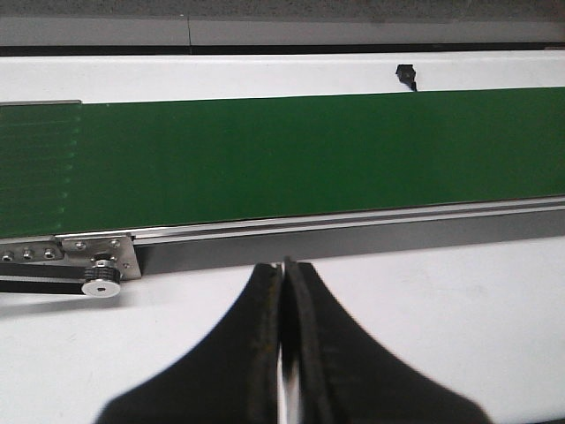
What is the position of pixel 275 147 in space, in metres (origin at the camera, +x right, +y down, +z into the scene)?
(-0.007, -0.042, 0.398)

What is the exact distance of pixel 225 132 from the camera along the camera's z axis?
1.327 feet

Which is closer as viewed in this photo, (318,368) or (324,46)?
(318,368)

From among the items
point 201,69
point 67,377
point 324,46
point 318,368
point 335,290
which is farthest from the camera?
point 324,46

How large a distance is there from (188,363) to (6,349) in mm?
343

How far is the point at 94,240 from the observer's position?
12.84 inches

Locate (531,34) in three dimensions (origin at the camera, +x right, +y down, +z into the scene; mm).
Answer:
(370, -235, 649)

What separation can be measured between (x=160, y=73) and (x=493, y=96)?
397 millimetres

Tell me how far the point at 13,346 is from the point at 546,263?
47.5 centimetres

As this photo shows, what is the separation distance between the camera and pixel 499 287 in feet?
1.324

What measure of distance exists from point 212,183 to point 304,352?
296mm

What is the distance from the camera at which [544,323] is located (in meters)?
0.384

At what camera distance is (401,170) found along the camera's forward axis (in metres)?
0.392

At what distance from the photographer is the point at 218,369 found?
6.8 cm

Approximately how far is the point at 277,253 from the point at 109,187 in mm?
160

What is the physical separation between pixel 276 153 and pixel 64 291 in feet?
0.673

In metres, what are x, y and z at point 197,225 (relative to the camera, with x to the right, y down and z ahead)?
(-0.067, 0.026, 0.340)

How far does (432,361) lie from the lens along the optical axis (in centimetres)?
35.7

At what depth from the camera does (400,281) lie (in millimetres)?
401

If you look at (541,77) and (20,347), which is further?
(541,77)

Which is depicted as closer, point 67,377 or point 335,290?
point 67,377

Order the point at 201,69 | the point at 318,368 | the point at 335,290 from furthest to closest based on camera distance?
the point at 201,69 > the point at 335,290 > the point at 318,368

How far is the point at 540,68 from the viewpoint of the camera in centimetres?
64.1
